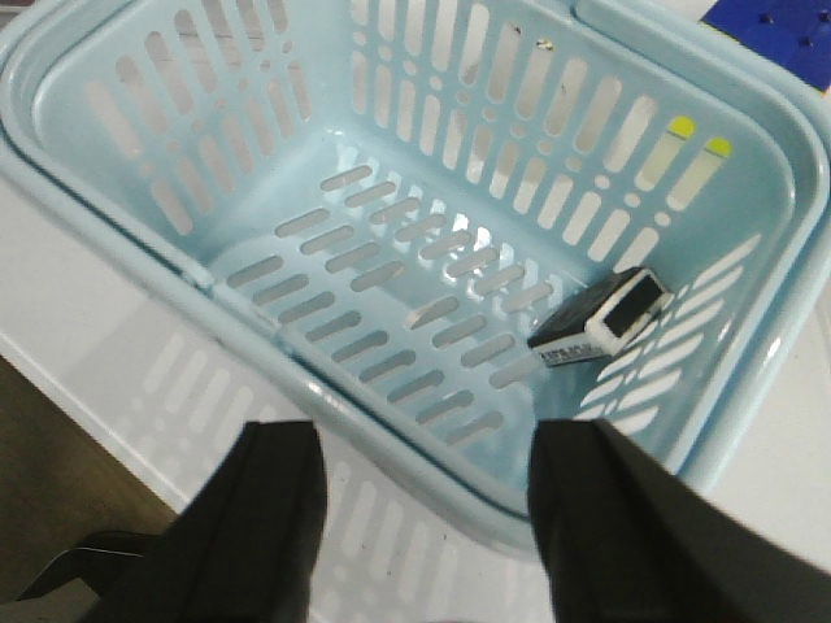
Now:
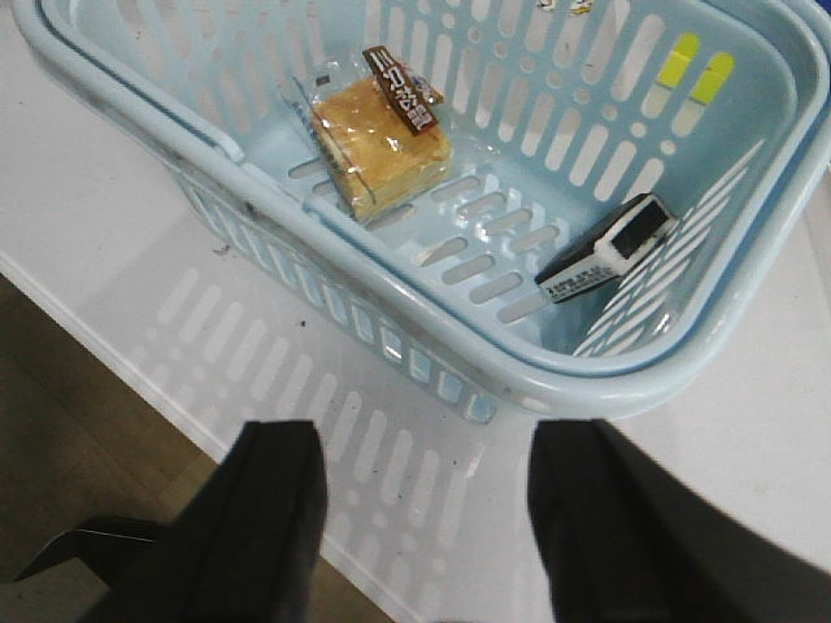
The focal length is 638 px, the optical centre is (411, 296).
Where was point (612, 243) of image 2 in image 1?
[603, 321]
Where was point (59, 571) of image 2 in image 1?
[60, 594]
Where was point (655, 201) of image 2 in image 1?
[648, 276]
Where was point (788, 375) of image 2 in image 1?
[786, 441]
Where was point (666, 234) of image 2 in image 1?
[661, 309]
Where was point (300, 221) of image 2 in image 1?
[270, 359]
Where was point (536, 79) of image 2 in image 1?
[527, 144]
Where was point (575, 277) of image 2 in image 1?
[567, 348]
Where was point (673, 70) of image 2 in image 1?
[667, 149]
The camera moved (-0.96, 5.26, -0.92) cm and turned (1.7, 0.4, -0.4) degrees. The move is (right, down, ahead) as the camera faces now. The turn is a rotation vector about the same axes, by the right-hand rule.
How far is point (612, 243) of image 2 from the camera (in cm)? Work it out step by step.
Match in image 1: (603, 321)
Lens distortion: small
Corrected for the turn = (603, 321) rotated by (-1.7, -0.4, 0.4) degrees = (598, 341)
Disparity in y = 341 - 243 = 98 px
Pixels from centre = 341 - 296 = 45 px
Depth = (focal length × move down - pixels from centre × move ahead) / disparity = (638 × 5.26 - 45 × (-0.92)) / 98 = (3355.88 - (-41.4)) / 98 = 3397.28 / 98 = 34.7 cm
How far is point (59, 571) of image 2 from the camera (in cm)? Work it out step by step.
Match in image 1: (60, 594)
Lens distortion: small
Corrected for the turn = (60, 594) rotated by (-1.7, -0.4, 0.4) degrees = (47, 616)
Disparity in y = 616 - 571 = 45 px
Pixels from centre = 616 - 296 = 320 px
Depth = (focal length × move down - pixels from centre × move ahead) / disparity = (638 × 5.26 - 320 × (-0.92)) / 45 = (3355.88 - (-294.4)) / 45 = 3650.28 / 45 = 81.1 cm
